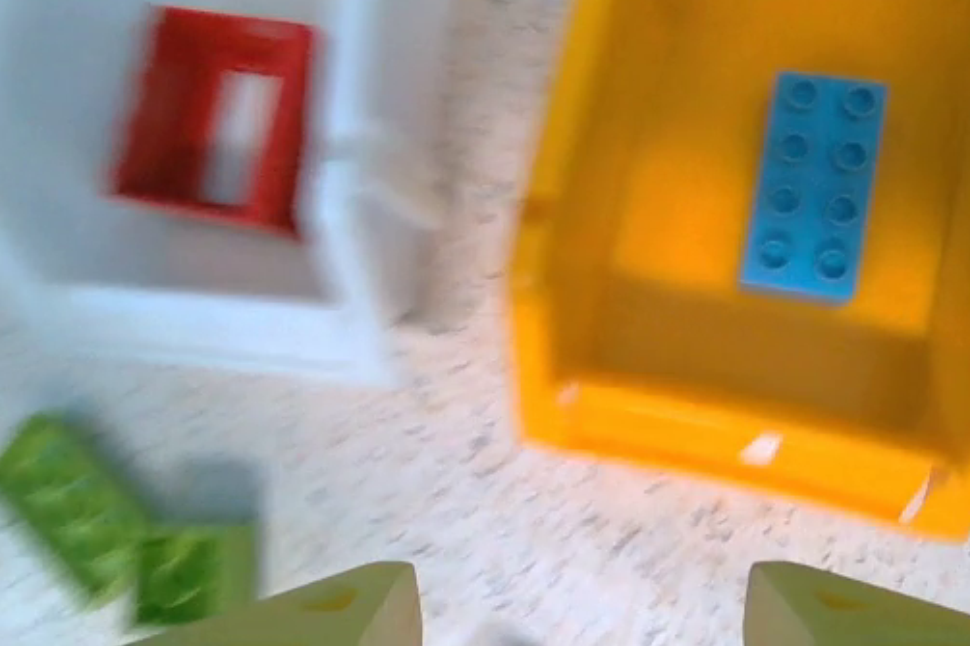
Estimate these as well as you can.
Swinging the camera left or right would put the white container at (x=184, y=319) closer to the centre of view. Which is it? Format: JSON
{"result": "left"}
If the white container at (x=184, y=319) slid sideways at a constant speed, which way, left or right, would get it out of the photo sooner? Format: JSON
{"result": "left"}
